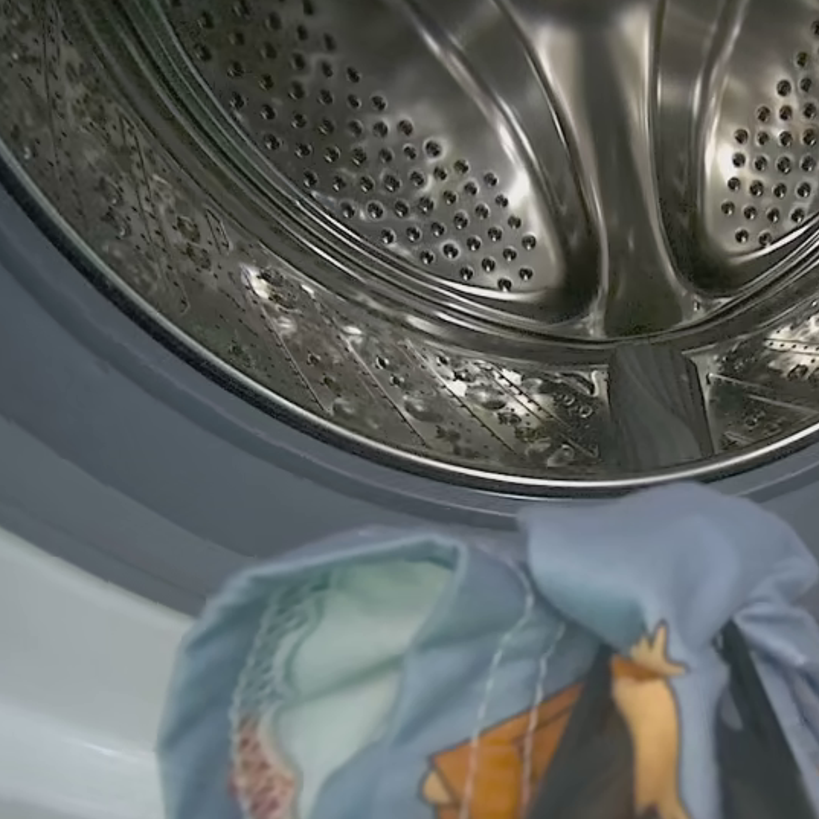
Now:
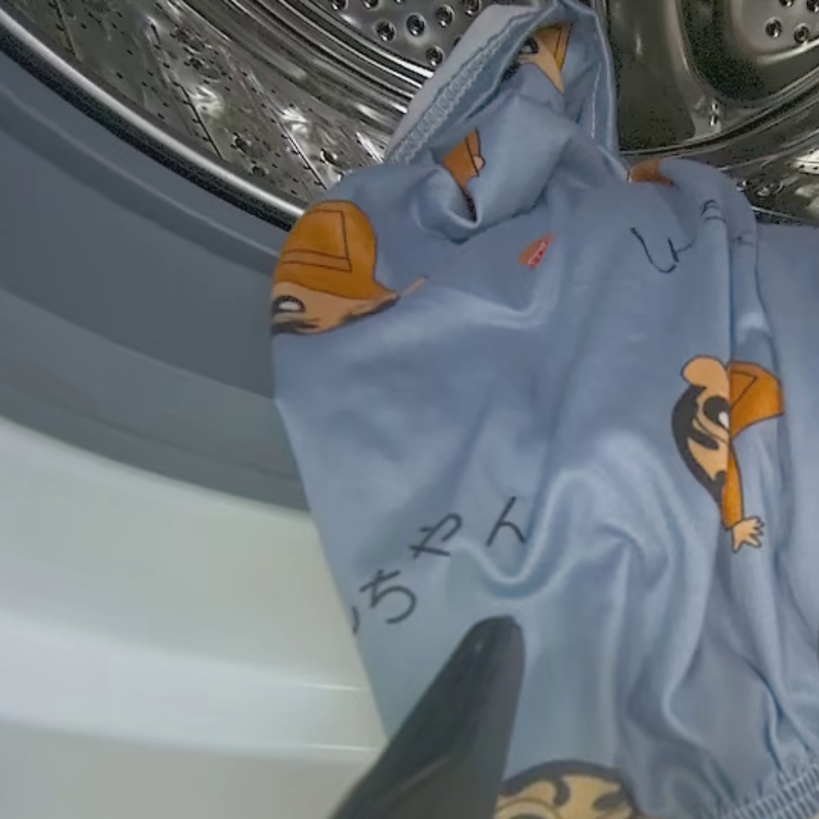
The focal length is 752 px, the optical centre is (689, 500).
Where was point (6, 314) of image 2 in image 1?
[212, 542]
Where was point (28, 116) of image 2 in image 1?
[201, 389]
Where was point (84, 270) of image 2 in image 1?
[251, 503]
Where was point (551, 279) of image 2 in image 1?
moved
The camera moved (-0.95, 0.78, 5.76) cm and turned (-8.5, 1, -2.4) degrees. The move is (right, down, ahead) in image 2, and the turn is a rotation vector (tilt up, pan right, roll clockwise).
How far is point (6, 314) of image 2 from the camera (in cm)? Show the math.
Same point in image 1: (212, 542)
Lens distortion: too large to triangulate
Estimated depth ≈ 10.6 cm
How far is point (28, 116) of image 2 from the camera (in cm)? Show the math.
Same point in image 1: (201, 389)
Lens distortion: too large to triangulate
Estimated depth ≈ 13.6 cm
